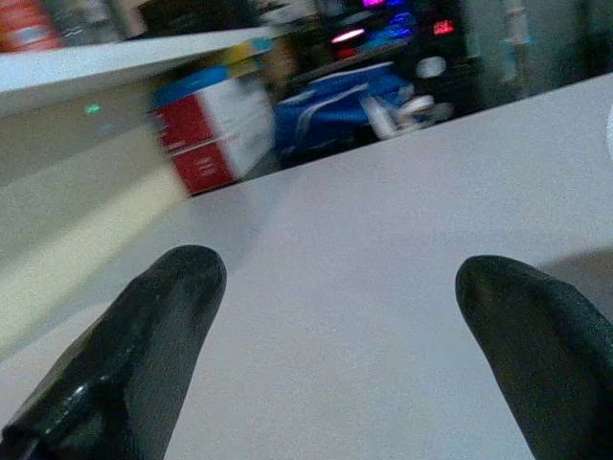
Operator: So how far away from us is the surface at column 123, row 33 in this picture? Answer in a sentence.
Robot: The surface at column 123, row 33 sits 34 inches from the camera.
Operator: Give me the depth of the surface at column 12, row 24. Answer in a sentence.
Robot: From where the picture was taken, the surface at column 12, row 24 is about 22 inches away.
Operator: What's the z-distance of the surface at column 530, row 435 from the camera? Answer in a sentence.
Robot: Seen from the camera, the surface at column 530, row 435 lies at a depth of 3 inches.
